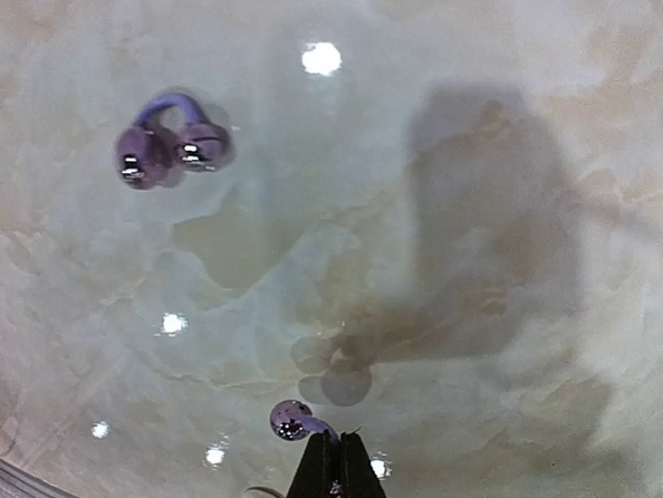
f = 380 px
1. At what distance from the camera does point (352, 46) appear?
8.5 cm
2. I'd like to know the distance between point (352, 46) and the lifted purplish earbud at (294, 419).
9.9 cm
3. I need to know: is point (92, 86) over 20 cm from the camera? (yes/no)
No
